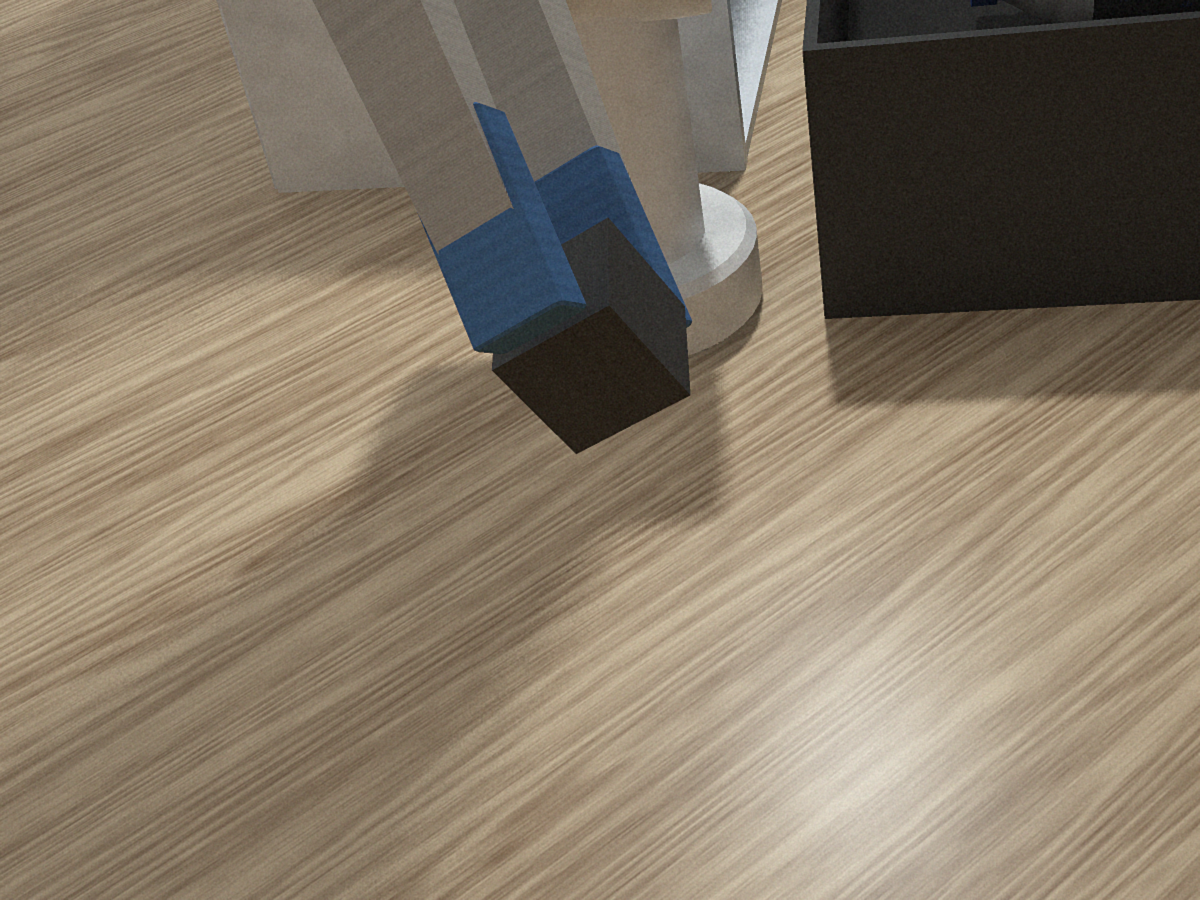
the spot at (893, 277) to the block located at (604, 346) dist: 43cm
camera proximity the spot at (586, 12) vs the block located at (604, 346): the block located at (604, 346)
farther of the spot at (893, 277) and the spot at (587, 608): the spot at (893, 277)
